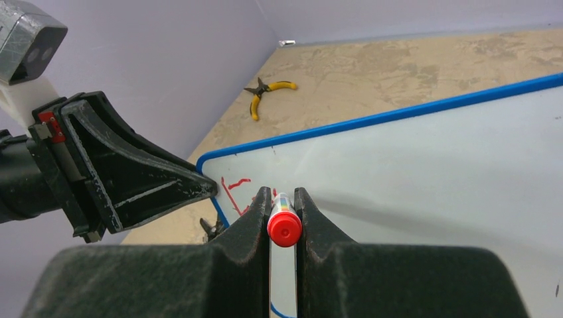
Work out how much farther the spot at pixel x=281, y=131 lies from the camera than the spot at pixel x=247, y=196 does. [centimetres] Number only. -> 30.2
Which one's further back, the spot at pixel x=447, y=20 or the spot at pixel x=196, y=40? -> spot at pixel x=196, y=40
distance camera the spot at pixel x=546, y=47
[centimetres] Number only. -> 38.7
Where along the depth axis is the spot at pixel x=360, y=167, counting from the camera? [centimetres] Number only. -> 19.5
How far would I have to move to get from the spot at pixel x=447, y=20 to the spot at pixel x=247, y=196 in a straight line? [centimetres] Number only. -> 49.3
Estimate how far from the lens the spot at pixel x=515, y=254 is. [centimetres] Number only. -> 18.7
